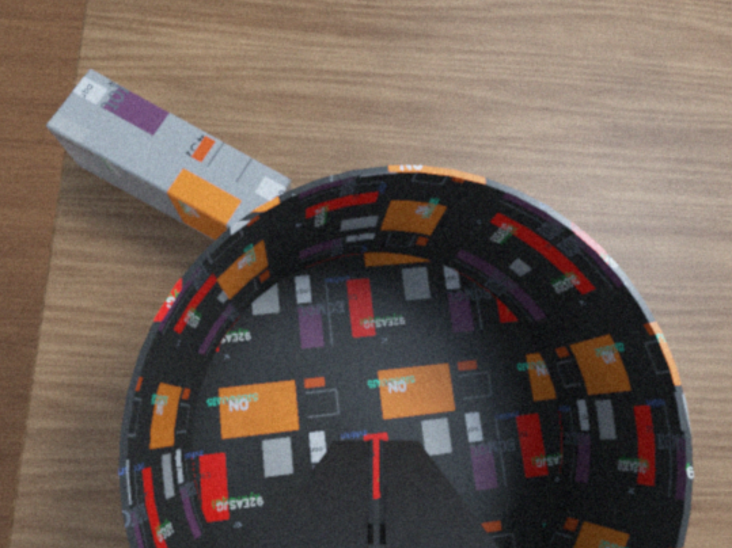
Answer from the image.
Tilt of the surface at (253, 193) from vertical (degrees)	90 deg
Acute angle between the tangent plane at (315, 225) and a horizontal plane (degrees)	88 deg
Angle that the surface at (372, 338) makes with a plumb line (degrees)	90 deg
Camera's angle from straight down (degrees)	15 deg
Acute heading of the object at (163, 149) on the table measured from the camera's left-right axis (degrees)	29 deg
